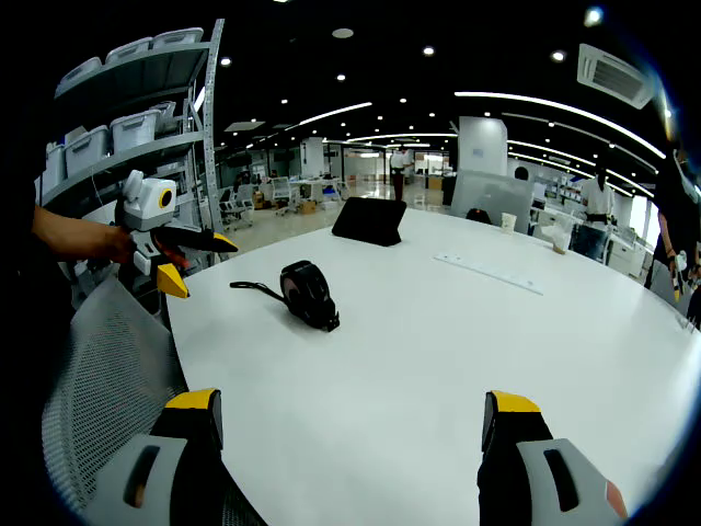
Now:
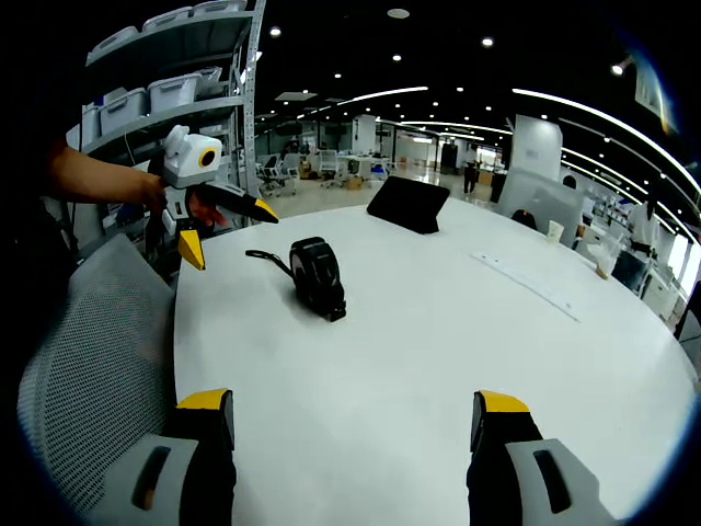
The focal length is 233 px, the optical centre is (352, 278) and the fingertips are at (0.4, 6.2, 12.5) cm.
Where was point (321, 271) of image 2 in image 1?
[315, 288]
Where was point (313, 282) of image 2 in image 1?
[308, 299]
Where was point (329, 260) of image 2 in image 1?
[319, 278]
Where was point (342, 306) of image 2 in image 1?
[336, 317]
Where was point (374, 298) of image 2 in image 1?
[360, 307]
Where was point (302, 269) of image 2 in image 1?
[297, 289]
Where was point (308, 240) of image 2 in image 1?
[296, 264]
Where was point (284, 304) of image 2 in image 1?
[280, 324]
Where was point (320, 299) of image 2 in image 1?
[314, 314]
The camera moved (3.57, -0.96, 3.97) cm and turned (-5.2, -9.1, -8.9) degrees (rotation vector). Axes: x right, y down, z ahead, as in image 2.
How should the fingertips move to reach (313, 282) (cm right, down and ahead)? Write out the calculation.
In image 1: (308, 299)
Lens distortion: small
Without the rotation = (308, 299) rotated by (5.2, 9.1, 8.9) degrees = (344, 274)
Shift in x = 344 - 313 = 31 px
Pixels from centre = 344 - 352 = -8 px
Depth = (focal length * move right - pixels from centre * move ahead) / shift = (233 * 3.57 - (-8) * 3.97) / 31 = (831.81 - (-31.76)) / 31 = 863.57 / 31 = 27.9 cm
Right of the camera = (x - centre x) * depth / focal length = (313 - 352) * 27.9 / 233 = -4.7 cm
Down from the camera = (y - centre y) * depth / focal length = (282 - 278) * 27.9 / 233 = 0.5 cm
From the fingertips = (right, down, depth) - fingertips = (-4.7, 0.5, 27.9) - (0.4, 6.2, 12.5) = (-5.1, -5.7, 15.4) cm
If I closed now, would that point be between the fingertips? no
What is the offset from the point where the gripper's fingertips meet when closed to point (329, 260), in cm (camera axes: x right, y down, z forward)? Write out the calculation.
In image 1: (319, 278)
Lens distortion: small
Without the rotation = (319, 278) rotated by (5.2, 9.1, 8.9) degrees = (358, 255)
Shift in x = 358 - 329 = 29 px
Pixels from centre = 358 - 352 = 6 px
Depth = (focal length * move right - pixels from centre * move ahead) / shift = (233 * 3.57 - 6 * 3.97) / 29 = (831.81 - 23.82) / 29 = 807.99 / 29 = 27.9 cm
Right of the camera = (x - centre x) * depth / focal length = (329 - 352) * 27.9 / 233 = -2.8 cm
Down from the camera = (y - centre y) * depth / focal length = (260 - 278) * 27.9 / 233 = -2.2 cm
From the fingertips = (right, down, depth) - fingertips = (-2.8, -2.2, 27.9) - (0.4, 6.2, 12.5) = (-3.2, -8.4, 15.4) cm
If I closed now, would that point be between the fingertips? no
